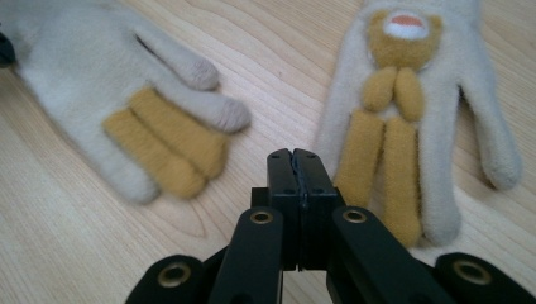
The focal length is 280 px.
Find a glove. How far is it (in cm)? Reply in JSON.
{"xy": [119, 84], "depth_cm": 15.7}
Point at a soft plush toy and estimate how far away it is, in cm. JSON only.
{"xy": [414, 58], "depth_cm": 15.3}
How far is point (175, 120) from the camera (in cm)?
15.2
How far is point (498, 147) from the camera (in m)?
0.137
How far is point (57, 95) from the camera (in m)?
0.155
